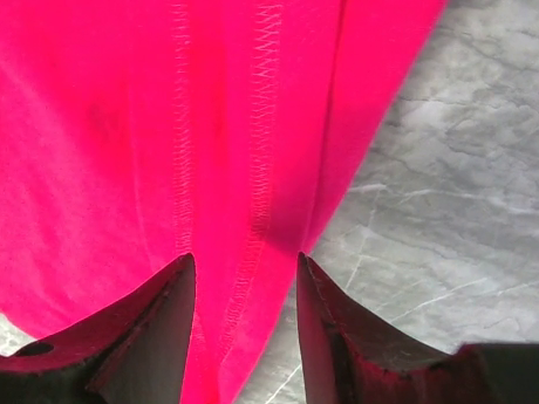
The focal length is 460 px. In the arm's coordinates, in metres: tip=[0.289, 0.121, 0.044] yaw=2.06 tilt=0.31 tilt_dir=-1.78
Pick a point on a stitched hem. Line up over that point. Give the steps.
Stitched hem: pixel (264, 168)
Going straight down, the gripper lands at: (259, 226)
Gap right in the image ≈ 0.001 m
Gap up in the image ≈ 0.025 m
Image right, in the arm's axes = (cos(yaw), sin(yaw)) = (cos(2.06), sin(2.06)) = (-0.470, 0.883)
Image up, in the arm's axes = (-sin(yaw), cos(yaw)) = (-0.883, -0.470)
Move = gap right * image right + gap up * image up = 0.001 * (-0.470, 0.883) + 0.025 * (-0.883, -0.470) = (-0.023, -0.011) m
New position = tip + move = (0.289, 0.121) + (-0.023, -0.011) = (0.266, 0.110) m
Length of the move = sqrt((-0.023)^2 + (-0.011)^2) = 0.025 m
Lined up before the move (within 0.02 m)? 0.025 >= 0.02, so no
